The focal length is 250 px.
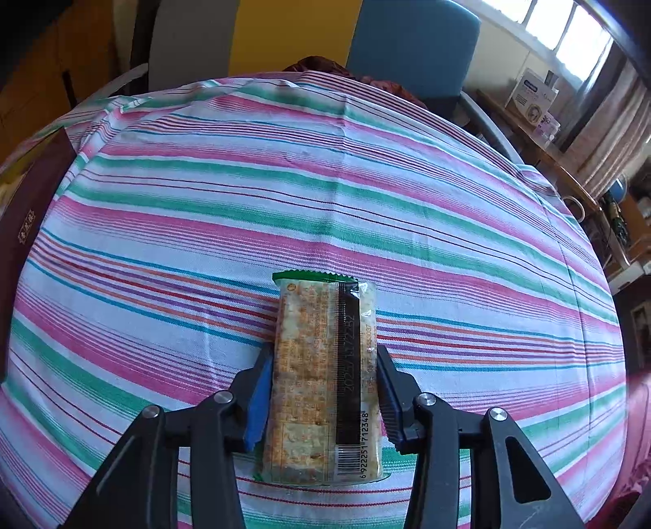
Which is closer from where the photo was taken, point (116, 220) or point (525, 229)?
point (116, 220)

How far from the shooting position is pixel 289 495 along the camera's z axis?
8.8 centimetres

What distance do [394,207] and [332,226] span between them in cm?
5.9

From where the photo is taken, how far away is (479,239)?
19.3cm

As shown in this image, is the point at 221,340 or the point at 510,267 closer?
the point at 221,340

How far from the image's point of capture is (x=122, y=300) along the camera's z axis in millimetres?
115

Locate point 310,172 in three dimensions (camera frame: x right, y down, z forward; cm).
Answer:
(-1.1, -9.1, 18.9)

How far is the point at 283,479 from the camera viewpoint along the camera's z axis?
0.255 ft

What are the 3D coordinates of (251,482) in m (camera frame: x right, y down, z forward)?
(-0.035, 0.095, 0.088)

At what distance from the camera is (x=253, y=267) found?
143 mm

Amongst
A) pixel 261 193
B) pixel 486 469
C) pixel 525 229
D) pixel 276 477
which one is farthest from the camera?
pixel 525 229

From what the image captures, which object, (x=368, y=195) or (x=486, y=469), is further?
(x=368, y=195)

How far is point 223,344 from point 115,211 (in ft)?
0.477

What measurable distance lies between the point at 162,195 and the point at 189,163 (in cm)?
4.1

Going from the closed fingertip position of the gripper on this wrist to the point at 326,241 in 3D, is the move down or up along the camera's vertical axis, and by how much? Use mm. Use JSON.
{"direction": "up", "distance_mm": 64}

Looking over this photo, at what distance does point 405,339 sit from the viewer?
13.9 cm

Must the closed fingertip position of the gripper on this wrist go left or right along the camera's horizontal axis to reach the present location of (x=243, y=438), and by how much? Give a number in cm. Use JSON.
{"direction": "left", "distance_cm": 2.6}

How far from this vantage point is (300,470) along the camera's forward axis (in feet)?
0.263

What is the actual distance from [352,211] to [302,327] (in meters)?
0.103

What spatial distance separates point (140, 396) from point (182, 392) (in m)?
0.027

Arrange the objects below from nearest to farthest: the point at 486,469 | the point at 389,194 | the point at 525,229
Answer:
the point at 486,469 → the point at 389,194 → the point at 525,229

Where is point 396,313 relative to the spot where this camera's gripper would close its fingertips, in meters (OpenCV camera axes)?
(0.043, -0.019, 0.016)

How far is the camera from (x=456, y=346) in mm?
142

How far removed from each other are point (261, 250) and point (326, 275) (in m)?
0.049

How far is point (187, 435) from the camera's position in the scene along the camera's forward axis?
6.2cm

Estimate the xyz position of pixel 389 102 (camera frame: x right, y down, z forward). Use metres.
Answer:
(0.090, -0.247, 0.265)

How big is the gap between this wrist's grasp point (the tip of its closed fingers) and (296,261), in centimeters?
5.7
